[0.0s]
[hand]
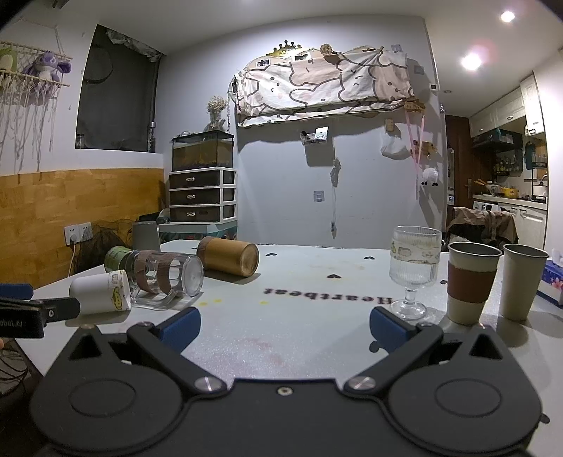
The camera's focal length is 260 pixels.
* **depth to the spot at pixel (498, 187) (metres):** 2.17
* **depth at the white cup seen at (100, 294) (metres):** 0.31
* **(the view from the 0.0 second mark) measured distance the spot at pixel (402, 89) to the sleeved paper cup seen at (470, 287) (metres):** 1.16
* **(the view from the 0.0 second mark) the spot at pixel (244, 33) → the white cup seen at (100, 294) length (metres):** 1.67
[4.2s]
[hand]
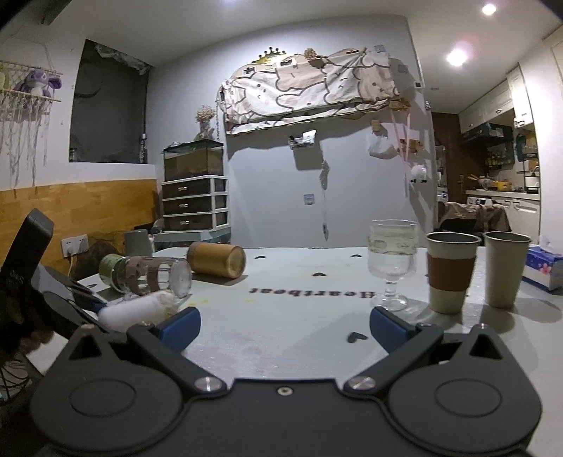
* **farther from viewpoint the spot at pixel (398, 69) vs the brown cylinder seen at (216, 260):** spot at pixel (398, 69)
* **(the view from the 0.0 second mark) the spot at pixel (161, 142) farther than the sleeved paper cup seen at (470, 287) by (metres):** 1.26
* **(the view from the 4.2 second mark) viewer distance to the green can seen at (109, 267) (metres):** 0.44
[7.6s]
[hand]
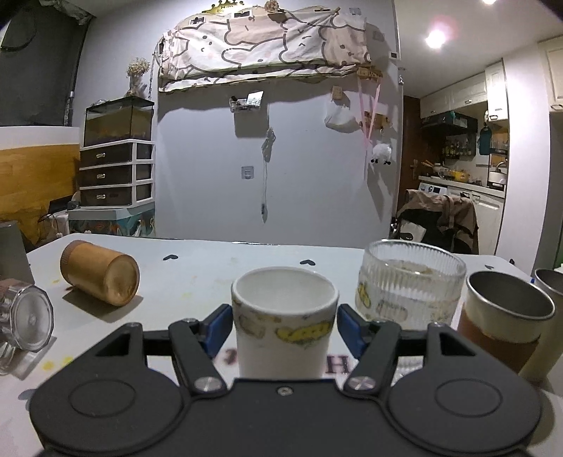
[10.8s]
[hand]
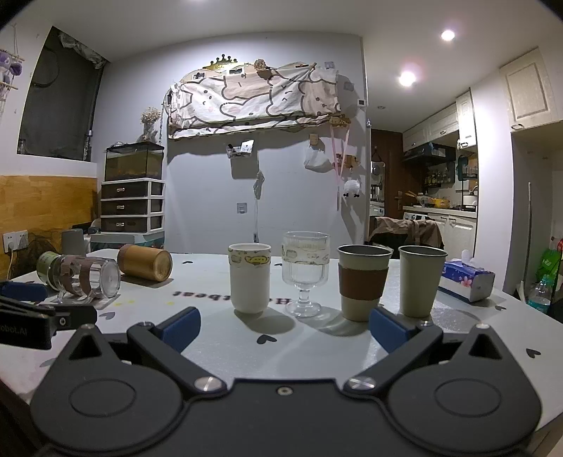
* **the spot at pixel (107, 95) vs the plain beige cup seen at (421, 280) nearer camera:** plain beige cup seen at (421, 280)
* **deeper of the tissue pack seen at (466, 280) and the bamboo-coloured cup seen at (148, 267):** bamboo-coloured cup
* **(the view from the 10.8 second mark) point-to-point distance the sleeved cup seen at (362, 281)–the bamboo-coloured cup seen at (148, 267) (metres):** 0.41
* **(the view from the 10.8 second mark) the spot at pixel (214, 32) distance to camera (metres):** 1.17
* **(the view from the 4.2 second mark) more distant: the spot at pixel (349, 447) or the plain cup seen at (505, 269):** plain cup seen at (505, 269)
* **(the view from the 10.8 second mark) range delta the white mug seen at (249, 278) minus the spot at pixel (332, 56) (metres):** -0.84
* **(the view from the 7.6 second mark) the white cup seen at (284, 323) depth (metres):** 0.13
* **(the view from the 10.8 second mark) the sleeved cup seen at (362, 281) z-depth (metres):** 0.35
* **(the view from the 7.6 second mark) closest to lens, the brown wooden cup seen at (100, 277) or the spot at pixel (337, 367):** spot at pixel (337, 367)
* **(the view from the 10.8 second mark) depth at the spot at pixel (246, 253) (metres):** 0.36
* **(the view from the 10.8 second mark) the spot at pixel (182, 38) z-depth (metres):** 1.19
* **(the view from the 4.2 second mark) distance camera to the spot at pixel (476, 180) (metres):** 2.60
